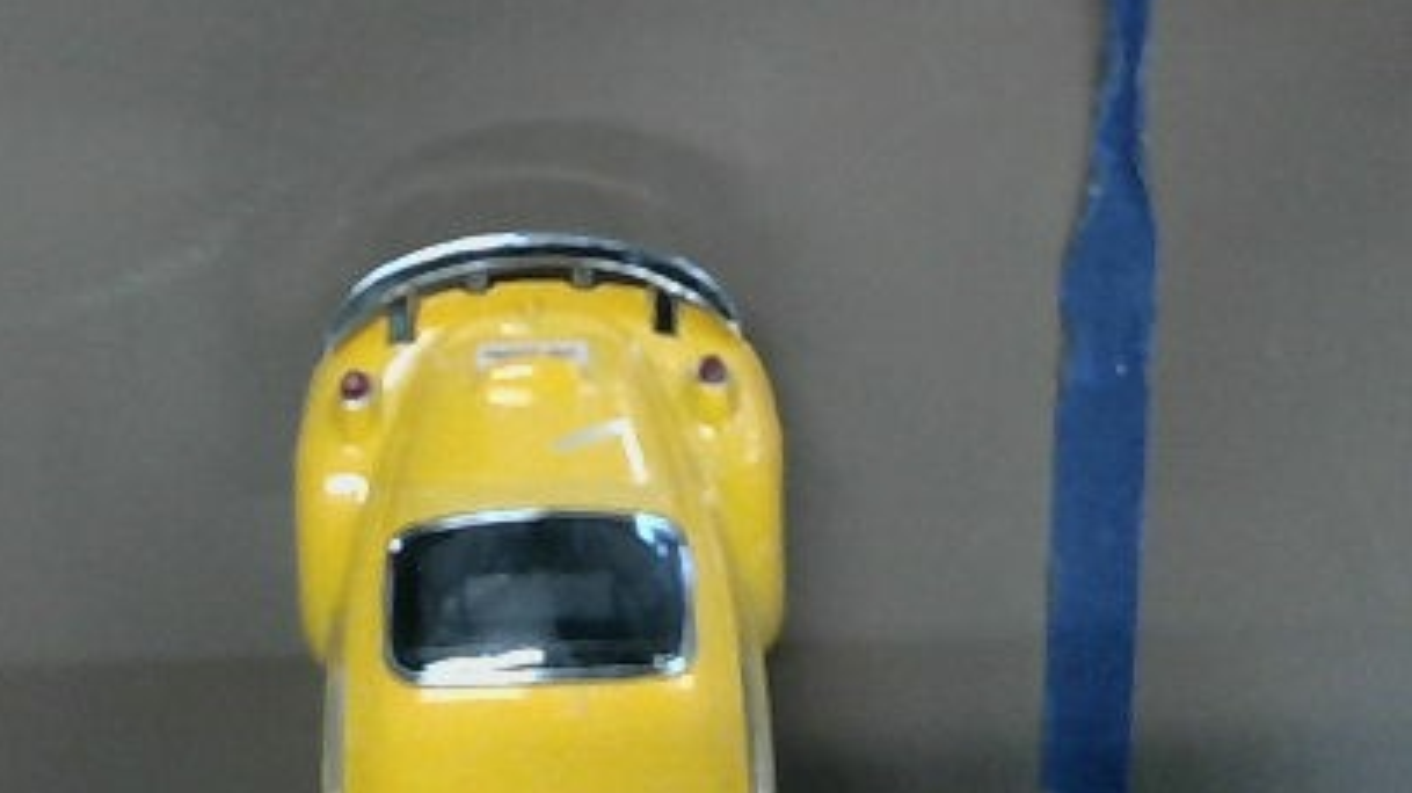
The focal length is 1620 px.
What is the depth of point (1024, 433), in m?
0.173
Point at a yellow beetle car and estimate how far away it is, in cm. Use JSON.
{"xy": [544, 582], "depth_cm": 13.8}
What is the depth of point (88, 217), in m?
0.169
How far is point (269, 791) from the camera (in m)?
0.183
